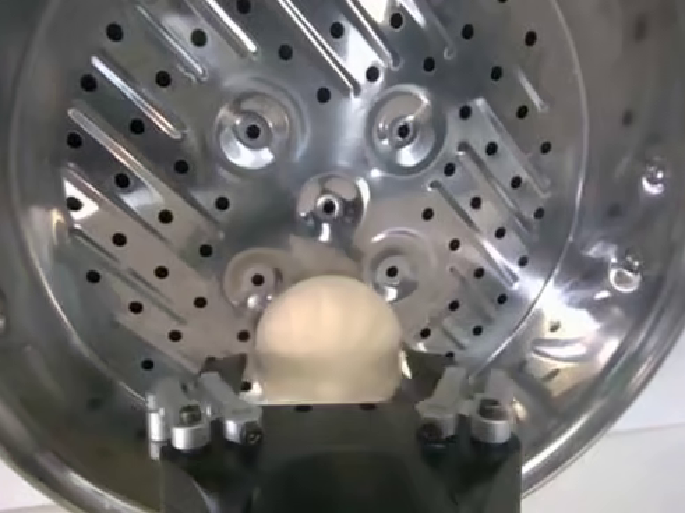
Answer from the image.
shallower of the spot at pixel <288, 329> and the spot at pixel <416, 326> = spot at pixel <288, 329>
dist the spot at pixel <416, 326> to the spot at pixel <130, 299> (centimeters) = 15.7
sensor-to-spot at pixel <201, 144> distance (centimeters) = 20.7
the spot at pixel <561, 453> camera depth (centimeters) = 22.9
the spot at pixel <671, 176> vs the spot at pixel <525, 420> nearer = spot at pixel <671, 176>
